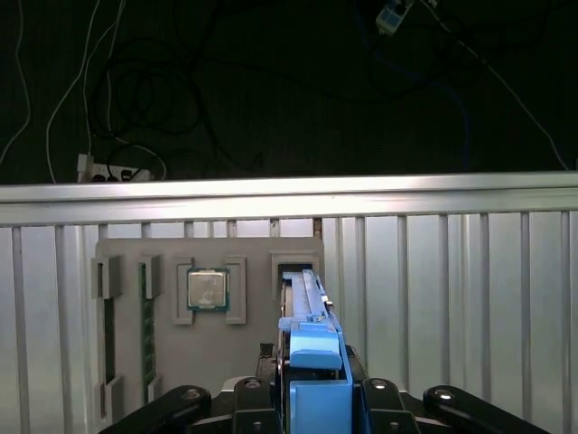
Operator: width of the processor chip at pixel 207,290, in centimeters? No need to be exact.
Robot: 3 cm, roughly.
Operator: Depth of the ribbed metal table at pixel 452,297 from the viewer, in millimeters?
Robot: Looks like 341 mm.
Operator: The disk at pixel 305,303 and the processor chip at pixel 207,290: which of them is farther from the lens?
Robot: The processor chip is more distant.
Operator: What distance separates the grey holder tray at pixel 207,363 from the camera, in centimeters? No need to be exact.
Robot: Roughly 33 cm.
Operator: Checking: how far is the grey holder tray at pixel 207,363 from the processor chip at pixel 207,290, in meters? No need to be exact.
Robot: Straight line: 0.07 m.
